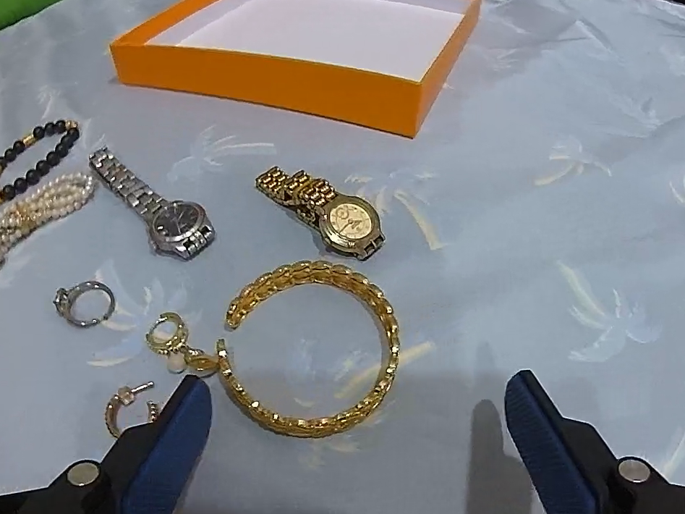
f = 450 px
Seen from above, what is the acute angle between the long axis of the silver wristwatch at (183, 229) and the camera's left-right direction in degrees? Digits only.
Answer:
37
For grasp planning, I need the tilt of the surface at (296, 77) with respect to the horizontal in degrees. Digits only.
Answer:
90
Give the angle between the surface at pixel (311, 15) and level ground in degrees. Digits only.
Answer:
2
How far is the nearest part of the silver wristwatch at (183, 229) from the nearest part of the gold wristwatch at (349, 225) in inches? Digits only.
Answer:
1.0
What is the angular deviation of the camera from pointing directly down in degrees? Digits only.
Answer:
40
